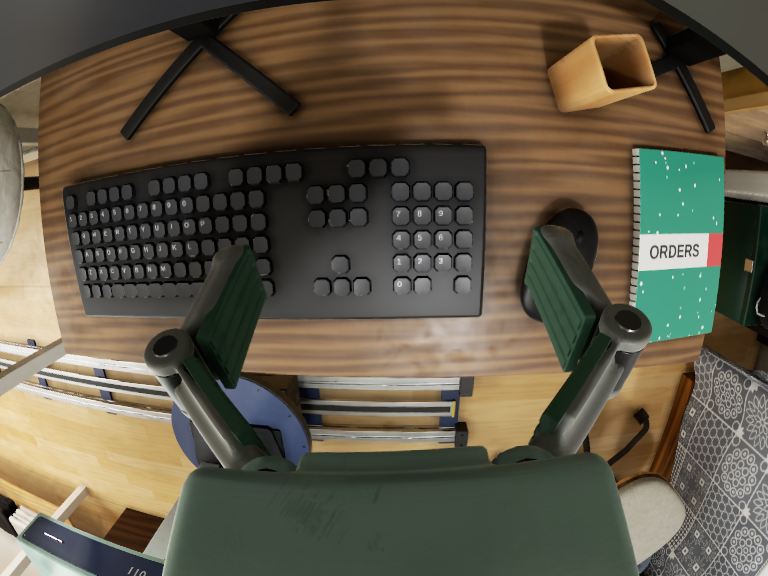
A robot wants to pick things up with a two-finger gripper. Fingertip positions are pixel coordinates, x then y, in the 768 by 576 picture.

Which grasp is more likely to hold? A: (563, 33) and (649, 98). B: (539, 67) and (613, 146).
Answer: A

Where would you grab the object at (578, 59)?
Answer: [[567, 34], [641, 108]]

